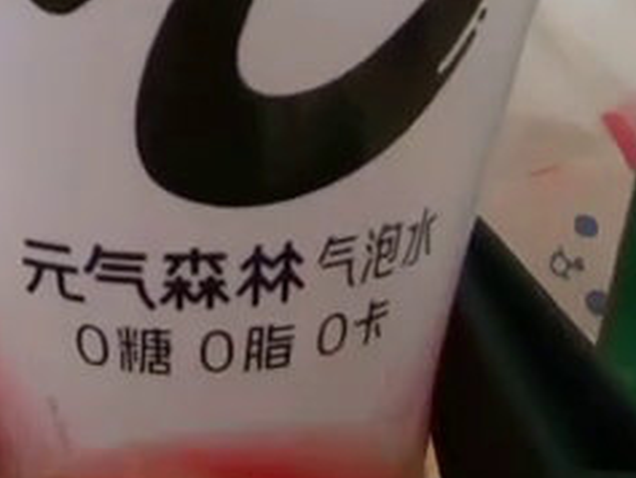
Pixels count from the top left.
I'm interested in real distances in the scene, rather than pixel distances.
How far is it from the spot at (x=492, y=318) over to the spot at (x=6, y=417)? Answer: The 3D distance between the spot at (x=492, y=318) and the spot at (x=6, y=417) comes to 5.4 cm.
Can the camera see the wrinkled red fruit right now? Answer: Nope
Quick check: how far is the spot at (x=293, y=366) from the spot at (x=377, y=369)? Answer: The actual distance between the spot at (x=293, y=366) and the spot at (x=377, y=369) is close to 1.0 cm.
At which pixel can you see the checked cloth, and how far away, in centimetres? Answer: I don't see a checked cloth.
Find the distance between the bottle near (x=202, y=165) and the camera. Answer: The z-distance from the camera to the bottle near (x=202, y=165) is 6.8 cm.
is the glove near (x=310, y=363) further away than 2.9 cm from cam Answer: I don't see any glove in this image.
